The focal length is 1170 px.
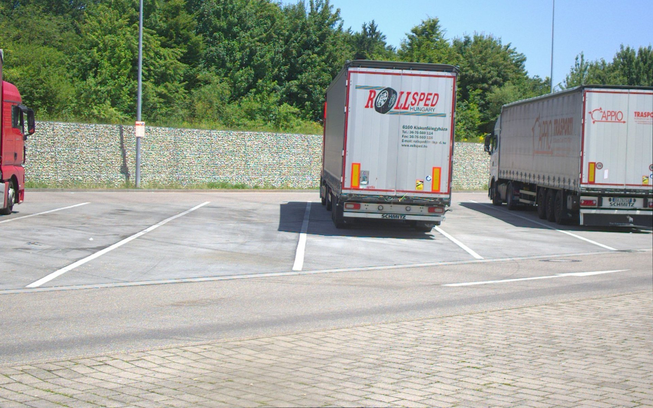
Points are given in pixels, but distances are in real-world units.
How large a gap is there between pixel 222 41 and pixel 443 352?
160 feet

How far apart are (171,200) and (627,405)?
108ft

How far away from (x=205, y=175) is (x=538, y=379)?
43162 mm

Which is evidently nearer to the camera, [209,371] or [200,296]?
[209,371]

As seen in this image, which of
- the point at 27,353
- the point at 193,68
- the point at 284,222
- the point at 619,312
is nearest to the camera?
the point at 27,353

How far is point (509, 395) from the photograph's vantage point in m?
7.69

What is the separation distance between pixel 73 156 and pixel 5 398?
4012cm

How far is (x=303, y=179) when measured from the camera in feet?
180

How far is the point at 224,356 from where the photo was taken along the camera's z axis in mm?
8825

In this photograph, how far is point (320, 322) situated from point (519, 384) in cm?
401

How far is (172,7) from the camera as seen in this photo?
5646cm

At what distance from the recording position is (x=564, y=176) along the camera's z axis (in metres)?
35.2

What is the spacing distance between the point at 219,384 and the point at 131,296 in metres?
6.94

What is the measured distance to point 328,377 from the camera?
26.4ft

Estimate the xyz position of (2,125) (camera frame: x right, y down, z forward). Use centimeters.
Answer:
(-759, -175, 2754)

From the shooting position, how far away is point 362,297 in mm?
14649

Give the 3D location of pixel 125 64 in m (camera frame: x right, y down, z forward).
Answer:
(-8.74, -5.94, 51.29)

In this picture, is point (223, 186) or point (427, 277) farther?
point (223, 186)

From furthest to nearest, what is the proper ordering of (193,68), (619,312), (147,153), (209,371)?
(193,68)
(147,153)
(619,312)
(209,371)

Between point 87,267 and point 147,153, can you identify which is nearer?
point 87,267

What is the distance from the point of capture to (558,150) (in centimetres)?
3642

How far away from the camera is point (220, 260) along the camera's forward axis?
20.1 metres

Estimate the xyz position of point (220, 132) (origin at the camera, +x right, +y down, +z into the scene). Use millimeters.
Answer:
(-4600, -2986, 51897)
